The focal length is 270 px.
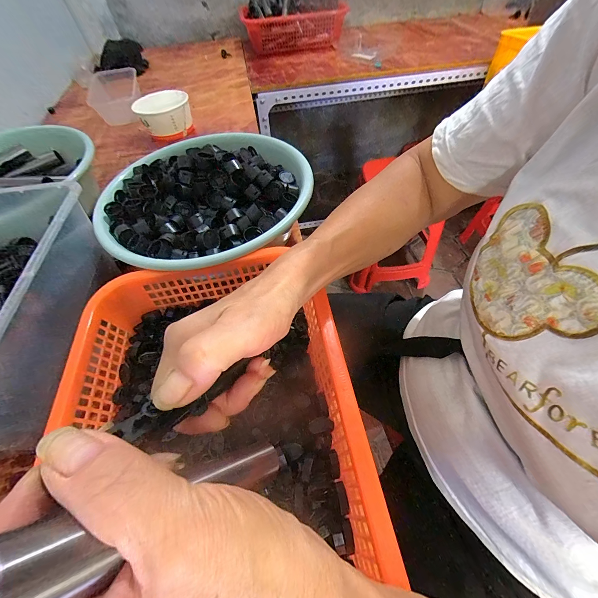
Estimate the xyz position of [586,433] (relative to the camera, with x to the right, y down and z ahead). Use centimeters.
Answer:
(16.0, 7.5, 15.3)

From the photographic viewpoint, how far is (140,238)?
341 millimetres

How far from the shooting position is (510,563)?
0.861ft

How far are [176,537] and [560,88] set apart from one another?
0.31 metres

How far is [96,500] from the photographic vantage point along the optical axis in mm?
85

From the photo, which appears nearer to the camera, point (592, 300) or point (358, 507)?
point (592, 300)

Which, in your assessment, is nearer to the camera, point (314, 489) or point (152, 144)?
point (314, 489)

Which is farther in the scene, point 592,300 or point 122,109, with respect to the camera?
point 122,109

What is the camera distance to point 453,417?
27.5cm

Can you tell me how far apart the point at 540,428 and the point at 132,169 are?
562 millimetres

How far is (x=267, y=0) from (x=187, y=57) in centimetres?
37.4

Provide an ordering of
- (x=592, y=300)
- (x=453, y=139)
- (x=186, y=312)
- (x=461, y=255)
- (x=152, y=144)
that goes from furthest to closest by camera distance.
(x=461, y=255), (x=152, y=144), (x=186, y=312), (x=453, y=139), (x=592, y=300)

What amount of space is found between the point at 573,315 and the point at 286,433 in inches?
8.91

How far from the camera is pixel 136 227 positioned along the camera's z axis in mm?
350

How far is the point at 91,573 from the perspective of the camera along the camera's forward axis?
8.5 cm

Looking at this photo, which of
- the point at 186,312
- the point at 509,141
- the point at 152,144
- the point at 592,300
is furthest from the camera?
the point at 152,144

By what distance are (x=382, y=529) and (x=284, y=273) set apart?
0.18 meters

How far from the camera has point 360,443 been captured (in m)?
0.20

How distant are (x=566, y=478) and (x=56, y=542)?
25.1cm

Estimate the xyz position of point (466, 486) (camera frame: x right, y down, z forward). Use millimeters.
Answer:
(162, 181, 264)

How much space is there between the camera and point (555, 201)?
18.0 cm

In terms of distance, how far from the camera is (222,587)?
9.0cm

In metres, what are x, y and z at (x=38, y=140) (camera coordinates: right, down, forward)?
(-0.490, -0.298, 0.517)
